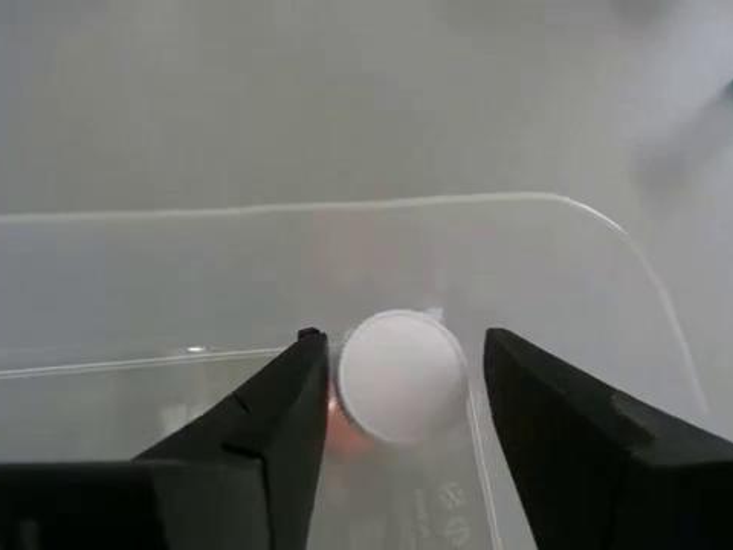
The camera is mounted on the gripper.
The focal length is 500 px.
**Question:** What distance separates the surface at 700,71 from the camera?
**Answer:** ~0.24 metres

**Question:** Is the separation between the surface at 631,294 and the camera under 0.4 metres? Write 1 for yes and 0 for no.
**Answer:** 1

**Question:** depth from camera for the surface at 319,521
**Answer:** ~0.14 metres

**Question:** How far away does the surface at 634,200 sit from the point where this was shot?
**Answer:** ~0.20 metres

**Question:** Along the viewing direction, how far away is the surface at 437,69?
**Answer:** ~0.21 metres

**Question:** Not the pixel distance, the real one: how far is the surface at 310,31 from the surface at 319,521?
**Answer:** ~0.19 metres

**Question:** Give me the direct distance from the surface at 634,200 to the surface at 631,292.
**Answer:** ~0.04 metres

